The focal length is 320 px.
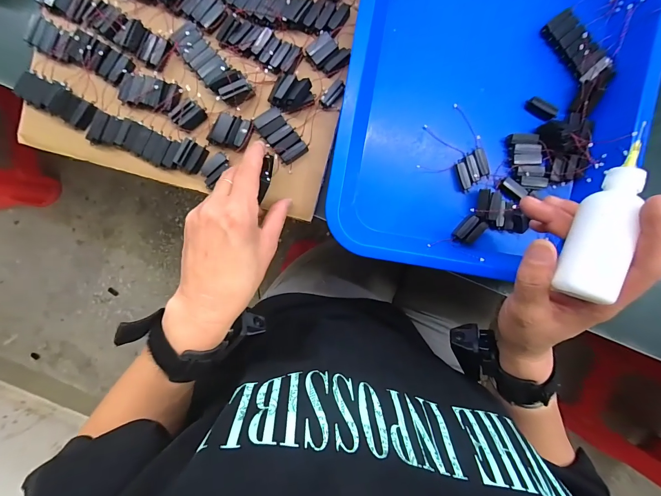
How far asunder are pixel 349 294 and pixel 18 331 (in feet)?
4.133

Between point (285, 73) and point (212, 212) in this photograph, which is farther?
point (285, 73)

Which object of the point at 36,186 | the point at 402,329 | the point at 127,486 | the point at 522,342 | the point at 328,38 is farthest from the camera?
the point at 36,186

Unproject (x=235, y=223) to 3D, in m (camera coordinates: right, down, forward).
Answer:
(-0.072, -0.018, 0.241)

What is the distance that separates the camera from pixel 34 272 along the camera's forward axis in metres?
1.070

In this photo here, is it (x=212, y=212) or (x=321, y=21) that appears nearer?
(x=212, y=212)

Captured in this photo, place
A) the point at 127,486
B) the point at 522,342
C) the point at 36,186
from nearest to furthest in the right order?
the point at 127,486, the point at 522,342, the point at 36,186

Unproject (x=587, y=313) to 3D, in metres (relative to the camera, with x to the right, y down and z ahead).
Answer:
(0.182, 0.046, 0.227)

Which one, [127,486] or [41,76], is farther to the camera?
[41,76]

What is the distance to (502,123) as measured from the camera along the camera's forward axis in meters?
0.324

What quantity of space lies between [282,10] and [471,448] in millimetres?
412

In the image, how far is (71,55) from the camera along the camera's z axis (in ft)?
1.015

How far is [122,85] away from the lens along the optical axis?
1.025ft

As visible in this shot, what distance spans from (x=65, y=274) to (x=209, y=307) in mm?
1141

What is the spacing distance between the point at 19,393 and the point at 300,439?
1.277 meters

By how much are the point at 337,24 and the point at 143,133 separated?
0.712ft

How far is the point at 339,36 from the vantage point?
31.1cm

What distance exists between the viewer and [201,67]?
0.312 m

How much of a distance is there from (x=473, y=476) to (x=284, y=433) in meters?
0.135

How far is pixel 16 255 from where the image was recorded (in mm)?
1067

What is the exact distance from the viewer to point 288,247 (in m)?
0.572

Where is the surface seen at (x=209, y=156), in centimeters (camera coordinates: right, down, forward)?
(-12.2, -9.2, 32.2)

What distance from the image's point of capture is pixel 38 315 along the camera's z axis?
1077 millimetres
